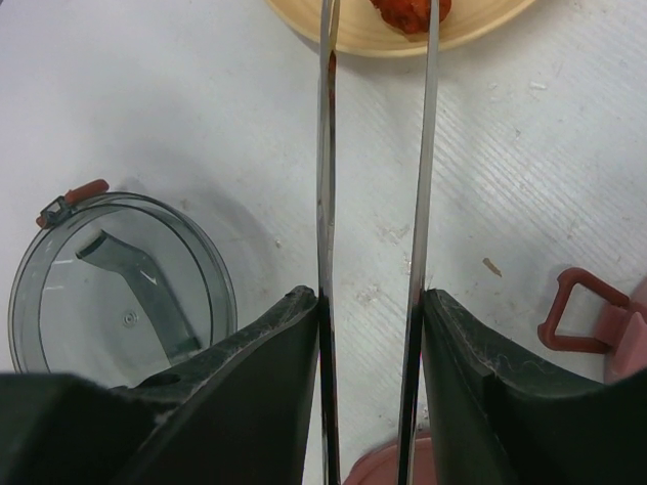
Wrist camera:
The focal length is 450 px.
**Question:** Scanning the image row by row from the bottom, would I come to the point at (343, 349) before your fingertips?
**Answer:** Yes.

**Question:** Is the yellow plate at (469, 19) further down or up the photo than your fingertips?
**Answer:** In the photo, the yellow plate at (469, 19) appears further up.

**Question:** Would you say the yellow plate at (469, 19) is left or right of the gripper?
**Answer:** Right, as far as I can tell.

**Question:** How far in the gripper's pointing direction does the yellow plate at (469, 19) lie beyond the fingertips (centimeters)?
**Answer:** About 14 cm.

